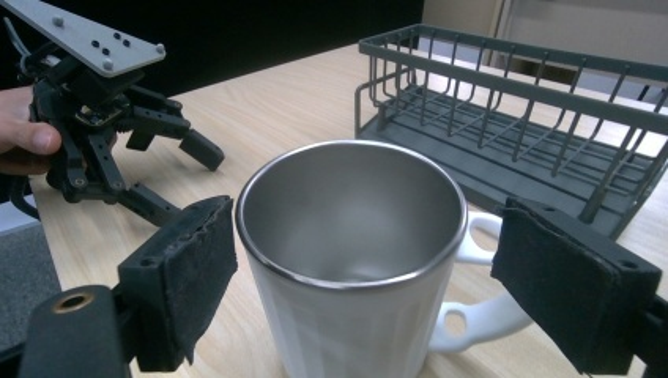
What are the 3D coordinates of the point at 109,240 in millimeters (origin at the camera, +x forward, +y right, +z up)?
(265, -174, -40)

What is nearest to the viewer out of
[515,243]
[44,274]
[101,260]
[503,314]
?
[515,243]

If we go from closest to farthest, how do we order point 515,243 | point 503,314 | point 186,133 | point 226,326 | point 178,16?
point 515,243 → point 503,314 → point 226,326 → point 186,133 → point 178,16

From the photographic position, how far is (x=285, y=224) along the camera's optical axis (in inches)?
6.68

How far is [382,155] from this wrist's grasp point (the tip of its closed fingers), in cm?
5.9

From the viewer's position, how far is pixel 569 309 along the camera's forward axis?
70mm

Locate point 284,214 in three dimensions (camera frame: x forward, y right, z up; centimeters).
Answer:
(16.7, -2.4, -1.3)

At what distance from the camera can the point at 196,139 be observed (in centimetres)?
31.4

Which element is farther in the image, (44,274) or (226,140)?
(44,274)

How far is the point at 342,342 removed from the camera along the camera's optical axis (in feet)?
0.369

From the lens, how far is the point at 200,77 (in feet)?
3.048

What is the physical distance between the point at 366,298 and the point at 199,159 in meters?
0.271

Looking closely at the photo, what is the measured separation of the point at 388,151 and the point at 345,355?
0.090 m

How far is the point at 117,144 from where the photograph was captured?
0.385 meters

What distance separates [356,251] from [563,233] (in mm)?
129

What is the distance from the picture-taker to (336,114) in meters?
0.428

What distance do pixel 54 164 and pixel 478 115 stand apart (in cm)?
34.8

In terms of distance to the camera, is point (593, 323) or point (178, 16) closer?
point (593, 323)

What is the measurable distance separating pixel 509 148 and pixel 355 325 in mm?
248

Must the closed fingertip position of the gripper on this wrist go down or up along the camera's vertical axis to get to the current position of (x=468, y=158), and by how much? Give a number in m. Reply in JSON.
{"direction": "up", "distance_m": 0.033}

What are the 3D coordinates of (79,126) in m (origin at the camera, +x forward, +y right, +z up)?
(0.246, -0.184, 0.045)

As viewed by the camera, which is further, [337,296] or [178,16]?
[178,16]

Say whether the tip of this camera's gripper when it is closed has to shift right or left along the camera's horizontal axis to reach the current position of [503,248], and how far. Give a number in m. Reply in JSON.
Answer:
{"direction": "right", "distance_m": 0.037}

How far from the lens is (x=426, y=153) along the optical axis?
0.311 metres

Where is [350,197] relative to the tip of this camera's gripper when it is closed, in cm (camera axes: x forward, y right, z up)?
(6.8, 0.0, 0.2)

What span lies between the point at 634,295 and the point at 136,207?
27.2cm

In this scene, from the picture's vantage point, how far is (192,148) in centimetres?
31.9
